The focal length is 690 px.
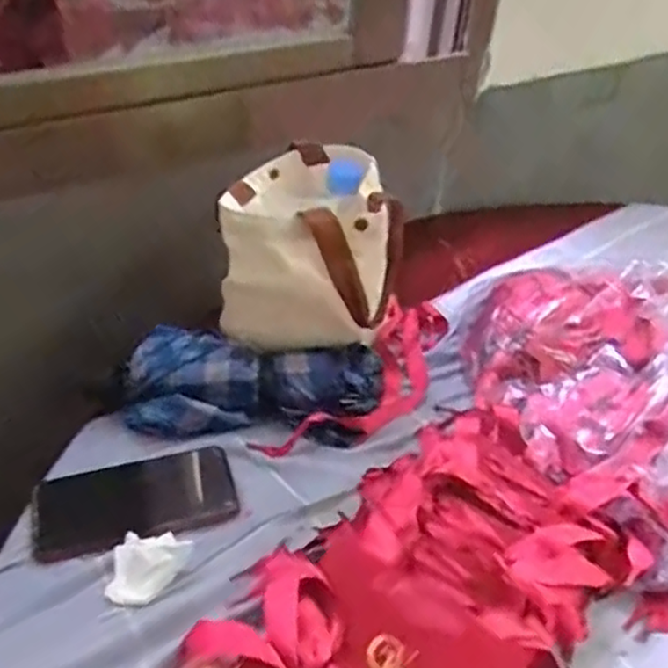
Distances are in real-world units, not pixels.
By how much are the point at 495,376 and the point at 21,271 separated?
0.538 meters

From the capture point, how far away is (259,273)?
623mm

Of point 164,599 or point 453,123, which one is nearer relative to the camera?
point 164,599

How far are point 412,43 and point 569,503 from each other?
70.5 centimetres

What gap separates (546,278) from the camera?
715 mm

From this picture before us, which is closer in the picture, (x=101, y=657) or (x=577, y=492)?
(x=101, y=657)

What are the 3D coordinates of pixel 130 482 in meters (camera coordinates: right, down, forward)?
(-0.177, 0.129, 0.603)

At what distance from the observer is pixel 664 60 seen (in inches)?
43.00

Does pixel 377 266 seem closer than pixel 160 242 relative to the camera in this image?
Yes

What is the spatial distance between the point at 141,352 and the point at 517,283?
1.249 ft

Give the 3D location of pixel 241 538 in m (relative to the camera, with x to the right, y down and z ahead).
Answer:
(-0.077, 0.169, 0.574)

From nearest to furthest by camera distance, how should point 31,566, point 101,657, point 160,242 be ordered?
point 101,657, point 31,566, point 160,242

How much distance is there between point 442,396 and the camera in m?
0.711

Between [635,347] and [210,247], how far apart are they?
535 mm

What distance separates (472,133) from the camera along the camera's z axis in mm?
941

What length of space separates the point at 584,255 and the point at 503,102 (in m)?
0.235

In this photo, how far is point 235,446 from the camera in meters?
0.631

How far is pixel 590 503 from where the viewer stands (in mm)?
556

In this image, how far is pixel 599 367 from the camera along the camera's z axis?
66.9 cm

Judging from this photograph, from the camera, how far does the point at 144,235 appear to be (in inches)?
33.39

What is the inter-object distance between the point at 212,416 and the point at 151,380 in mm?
67

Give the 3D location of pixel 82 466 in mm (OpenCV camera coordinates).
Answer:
(-223, 117, 613)

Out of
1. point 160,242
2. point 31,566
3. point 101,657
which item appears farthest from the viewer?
point 160,242
